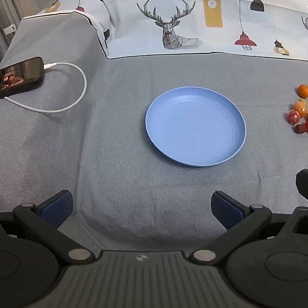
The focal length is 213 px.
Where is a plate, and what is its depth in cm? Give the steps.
Position in the image: (195, 126)
Edges: (144, 120), (246, 132)
Size in pixels = sqrt((246 - 144)**2 + (132 - 120)**2) = 103 px
Actual size ~ 19.7 cm
Depth = focal length * actual size / size in pixels = 213 * 19.7 / 103 = 40.7 cm
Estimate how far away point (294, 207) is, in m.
0.294
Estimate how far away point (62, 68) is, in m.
0.339
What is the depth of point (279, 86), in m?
0.469
